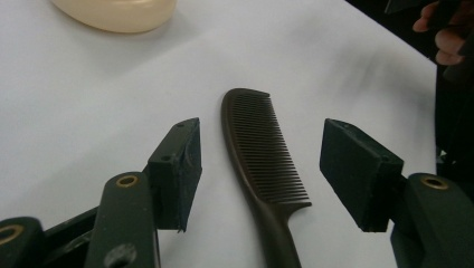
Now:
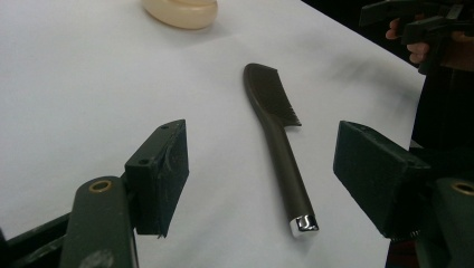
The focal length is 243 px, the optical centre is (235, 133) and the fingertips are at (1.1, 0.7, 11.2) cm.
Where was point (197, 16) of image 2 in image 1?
[143, 11]
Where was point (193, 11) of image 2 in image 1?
[137, 5]
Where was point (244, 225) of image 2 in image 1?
out of view
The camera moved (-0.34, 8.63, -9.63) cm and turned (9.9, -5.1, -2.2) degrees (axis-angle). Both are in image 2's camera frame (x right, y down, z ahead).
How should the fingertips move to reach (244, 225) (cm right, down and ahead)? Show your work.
Same point in image 1: out of view, so can't triangulate
Estimated depth ≈ 16.9 cm
Right of the camera = (x - centre x) * depth / focal length = (244 - 235) * 16.9 / 243 = 0.6 cm
Down from the camera = (y - centre y) * depth / focal length = (225 - 133) * 16.9 / 243 = 6.4 cm
From the fingertips = (right, down, depth) - fingertips = (0.6, 6.4, 16.9) - (1.1, 0.7, 11.2) = (-0.5, 5.7, 5.7) cm
Between the fingers? no
